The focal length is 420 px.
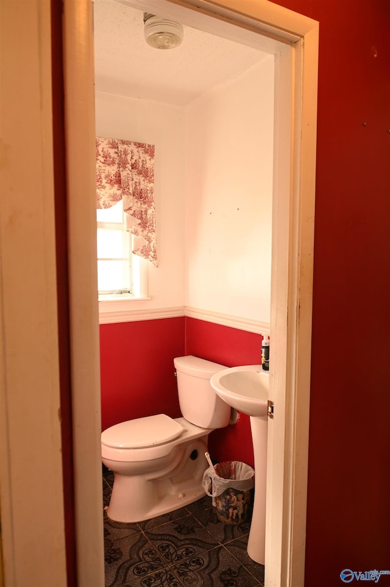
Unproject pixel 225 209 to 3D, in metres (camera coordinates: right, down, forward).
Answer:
(0.18, -0.50, 2.48)

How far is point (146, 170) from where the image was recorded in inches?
103

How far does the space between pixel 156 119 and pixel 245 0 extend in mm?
1762

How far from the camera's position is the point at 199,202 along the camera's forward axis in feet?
8.90

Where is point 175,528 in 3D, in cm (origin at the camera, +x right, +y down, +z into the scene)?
(-11, 125, 222)

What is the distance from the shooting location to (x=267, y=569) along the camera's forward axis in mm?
1329

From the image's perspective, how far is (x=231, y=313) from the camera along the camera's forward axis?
2490 millimetres

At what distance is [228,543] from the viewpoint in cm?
210

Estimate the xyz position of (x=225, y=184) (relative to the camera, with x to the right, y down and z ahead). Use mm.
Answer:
(183, -644, 2473)

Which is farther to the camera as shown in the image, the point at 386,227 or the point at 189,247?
the point at 189,247

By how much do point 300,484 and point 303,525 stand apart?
14 cm

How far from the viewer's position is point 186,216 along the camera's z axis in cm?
286

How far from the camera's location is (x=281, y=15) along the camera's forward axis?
1.09 metres

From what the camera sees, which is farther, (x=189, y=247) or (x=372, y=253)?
(x=189, y=247)

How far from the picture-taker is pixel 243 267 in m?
2.38

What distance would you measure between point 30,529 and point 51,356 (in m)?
0.34

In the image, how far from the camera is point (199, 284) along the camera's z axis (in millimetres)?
2760

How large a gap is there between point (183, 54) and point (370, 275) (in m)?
1.44

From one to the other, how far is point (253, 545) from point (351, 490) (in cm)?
78

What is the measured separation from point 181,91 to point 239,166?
624 mm

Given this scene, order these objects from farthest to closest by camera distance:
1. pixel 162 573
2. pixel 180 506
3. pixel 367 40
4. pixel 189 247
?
1. pixel 189 247
2. pixel 180 506
3. pixel 162 573
4. pixel 367 40

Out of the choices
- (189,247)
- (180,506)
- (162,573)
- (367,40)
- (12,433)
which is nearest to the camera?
(12,433)
